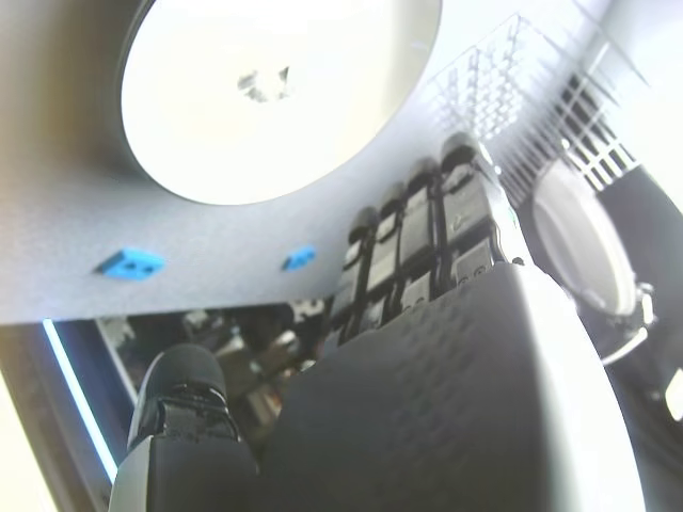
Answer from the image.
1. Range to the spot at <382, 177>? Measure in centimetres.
43.7
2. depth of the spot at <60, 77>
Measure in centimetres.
14.2
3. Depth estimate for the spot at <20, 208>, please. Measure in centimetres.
18.3
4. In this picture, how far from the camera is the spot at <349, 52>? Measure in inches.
8.9
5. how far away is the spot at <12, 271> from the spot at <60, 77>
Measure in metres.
0.148
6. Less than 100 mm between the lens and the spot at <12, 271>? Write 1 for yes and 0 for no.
0
